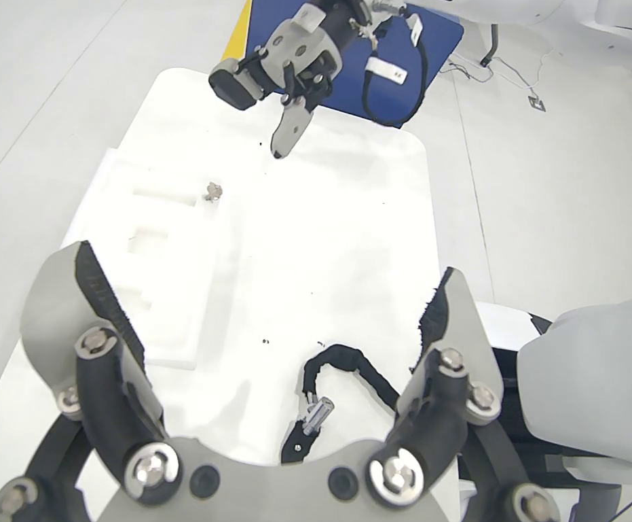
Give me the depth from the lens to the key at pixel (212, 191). Approx. 49 cm
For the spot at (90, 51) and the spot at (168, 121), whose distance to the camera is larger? The spot at (90, 51)
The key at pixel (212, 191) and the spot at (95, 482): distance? Approx. 40 cm
